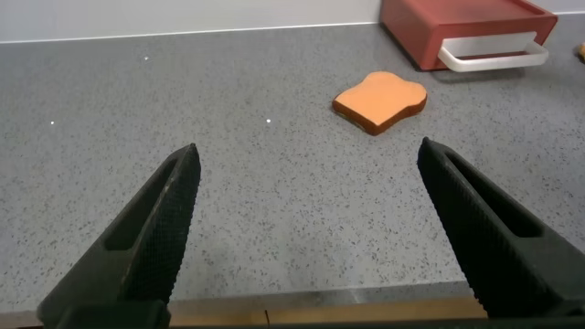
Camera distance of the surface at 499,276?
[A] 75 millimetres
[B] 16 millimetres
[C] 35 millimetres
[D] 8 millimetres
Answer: A
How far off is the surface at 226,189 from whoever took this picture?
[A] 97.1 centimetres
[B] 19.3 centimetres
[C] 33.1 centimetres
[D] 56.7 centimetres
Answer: C
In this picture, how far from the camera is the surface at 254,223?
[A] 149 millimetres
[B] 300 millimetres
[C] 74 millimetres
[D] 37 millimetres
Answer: B
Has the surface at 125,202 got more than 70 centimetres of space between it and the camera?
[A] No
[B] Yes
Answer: A
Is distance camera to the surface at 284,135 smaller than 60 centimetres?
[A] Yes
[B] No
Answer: A
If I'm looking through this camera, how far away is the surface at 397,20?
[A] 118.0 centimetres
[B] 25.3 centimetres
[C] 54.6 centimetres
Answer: C
